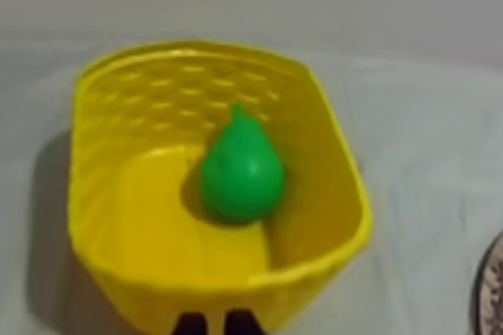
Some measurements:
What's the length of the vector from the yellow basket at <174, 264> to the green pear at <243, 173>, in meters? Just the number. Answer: 0.090
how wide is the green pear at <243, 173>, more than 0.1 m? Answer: Nope.
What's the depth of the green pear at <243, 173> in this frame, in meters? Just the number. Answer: 0.450
